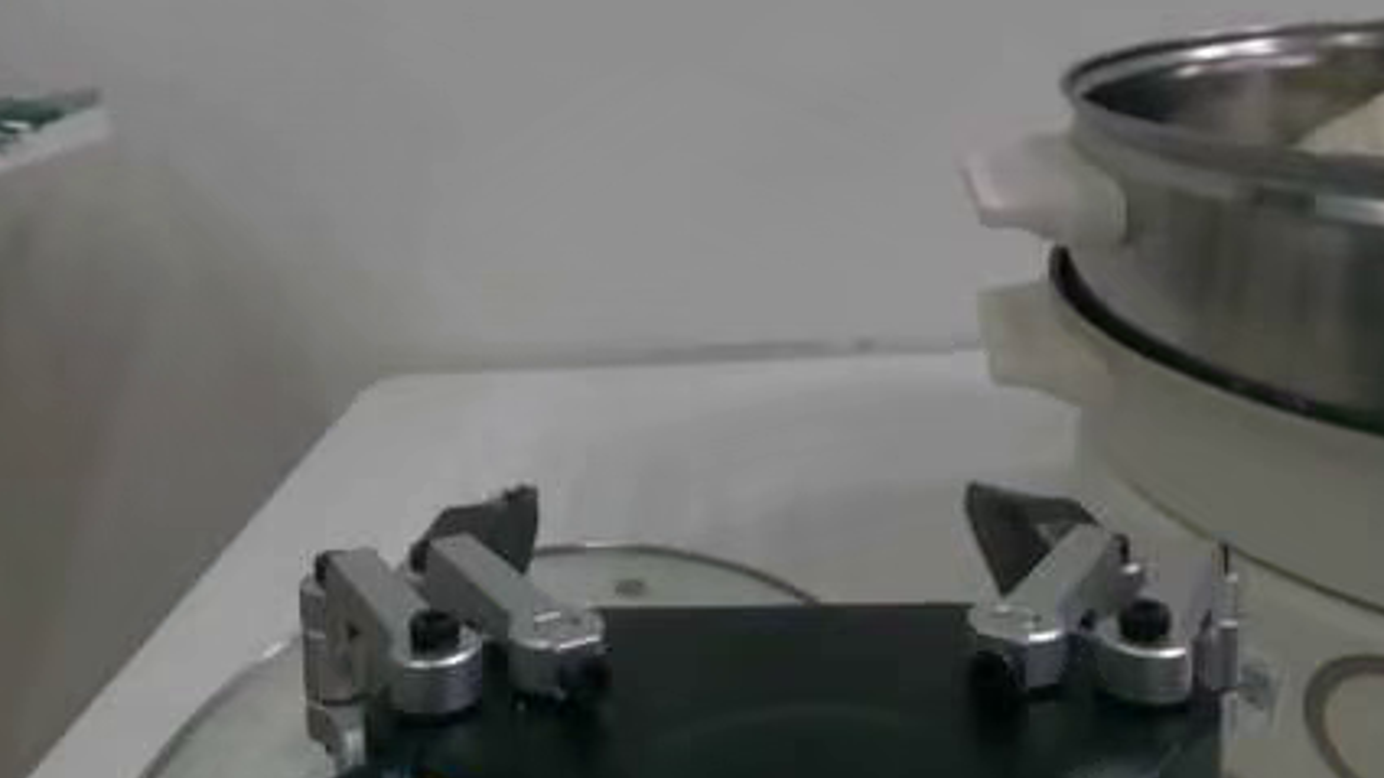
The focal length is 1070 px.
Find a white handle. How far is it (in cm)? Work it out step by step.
Location: (1040, 193)
Opposite edges: (968, 190), (1121, 190)
Size in the image = 1121 - 968 = 153 px
True size ~ 4.9 cm
Depth = focal length * true size / size in the image = 1070 * 4.9 / 153 = 34.3 cm
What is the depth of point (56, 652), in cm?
85.7
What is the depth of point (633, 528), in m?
0.535
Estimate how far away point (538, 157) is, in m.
0.699
